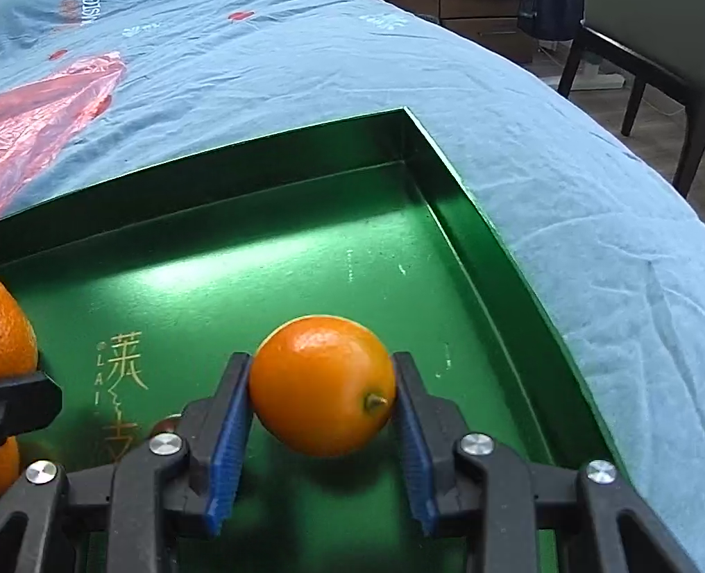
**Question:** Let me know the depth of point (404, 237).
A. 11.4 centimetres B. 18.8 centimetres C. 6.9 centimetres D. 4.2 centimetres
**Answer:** B. 18.8 centimetres

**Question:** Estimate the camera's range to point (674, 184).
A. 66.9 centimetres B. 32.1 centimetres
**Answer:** A. 66.9 centimetres

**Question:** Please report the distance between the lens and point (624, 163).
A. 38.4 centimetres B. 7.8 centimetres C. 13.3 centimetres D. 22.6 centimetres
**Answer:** D. 22.6 centimetres

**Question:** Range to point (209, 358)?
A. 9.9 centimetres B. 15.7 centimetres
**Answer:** B. 15.7 centimetres

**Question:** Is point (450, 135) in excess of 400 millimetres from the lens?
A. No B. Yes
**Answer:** A. No

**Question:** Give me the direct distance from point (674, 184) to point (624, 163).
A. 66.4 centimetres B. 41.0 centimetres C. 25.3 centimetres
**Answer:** A. 66.4 centimetres

